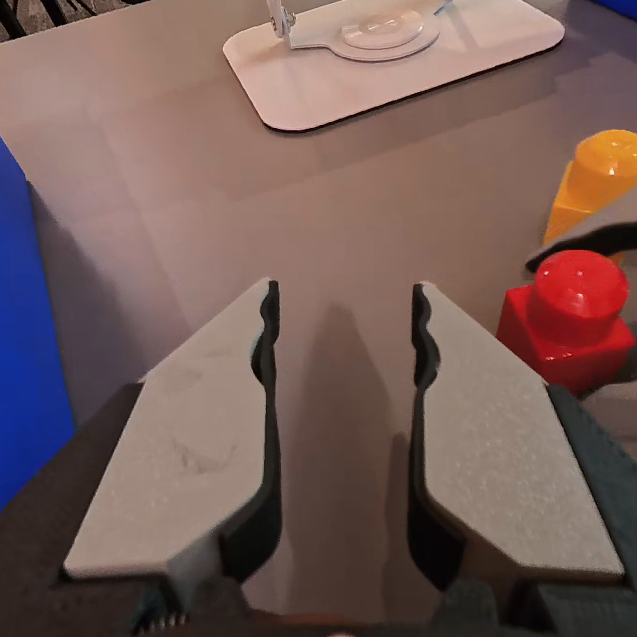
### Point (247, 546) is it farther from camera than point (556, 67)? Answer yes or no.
no

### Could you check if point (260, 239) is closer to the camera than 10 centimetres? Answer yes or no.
no

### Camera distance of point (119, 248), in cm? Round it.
About 28 centimetres from the camera.

